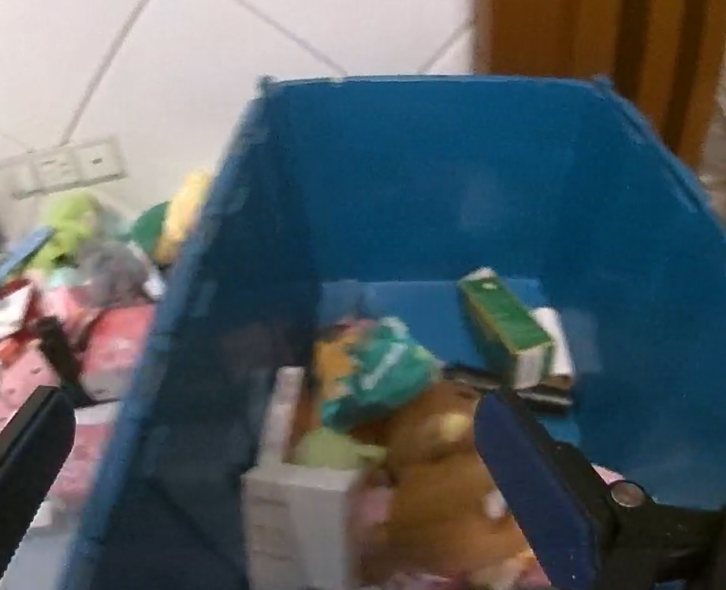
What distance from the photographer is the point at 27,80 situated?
59.7 cm

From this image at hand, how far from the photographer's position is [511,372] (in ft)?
1.69

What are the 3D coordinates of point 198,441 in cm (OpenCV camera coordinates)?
(-9.3, 8.7, 26.4)

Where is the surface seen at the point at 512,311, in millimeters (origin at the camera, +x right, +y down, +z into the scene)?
(176, 21, 553)

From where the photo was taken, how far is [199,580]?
24.8 centimetres

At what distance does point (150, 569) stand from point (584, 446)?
1.508 ft

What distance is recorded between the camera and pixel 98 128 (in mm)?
690

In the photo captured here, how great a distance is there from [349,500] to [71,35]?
0.73 meters

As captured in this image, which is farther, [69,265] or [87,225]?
[87,225]

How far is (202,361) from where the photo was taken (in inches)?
10.88

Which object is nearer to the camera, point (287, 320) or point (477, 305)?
point (287, 320)

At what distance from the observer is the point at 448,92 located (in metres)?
0.51

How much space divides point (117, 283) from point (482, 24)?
24.95 inches

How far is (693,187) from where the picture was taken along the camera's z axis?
332 millimetres

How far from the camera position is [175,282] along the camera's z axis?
28.0cm

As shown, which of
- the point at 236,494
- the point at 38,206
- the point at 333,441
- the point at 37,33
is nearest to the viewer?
the point at 236,494

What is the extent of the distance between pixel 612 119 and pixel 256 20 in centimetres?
51.3
